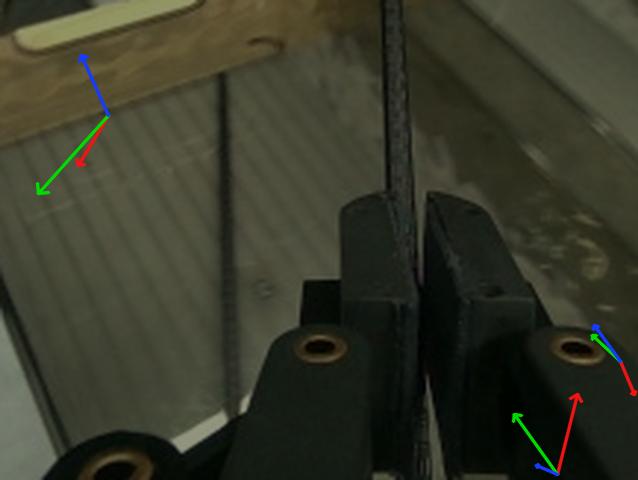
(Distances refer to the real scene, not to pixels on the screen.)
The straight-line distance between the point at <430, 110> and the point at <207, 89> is 11.7 cm.
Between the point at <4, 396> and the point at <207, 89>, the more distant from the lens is the point at <207, 89>.
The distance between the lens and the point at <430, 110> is 23.4 cm.
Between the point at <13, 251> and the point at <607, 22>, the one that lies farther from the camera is the point at <607, 22>.
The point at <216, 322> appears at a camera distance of 23.8 cm.
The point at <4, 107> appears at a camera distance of 26.9 cm.
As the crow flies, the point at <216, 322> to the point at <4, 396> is 7.3 cm.
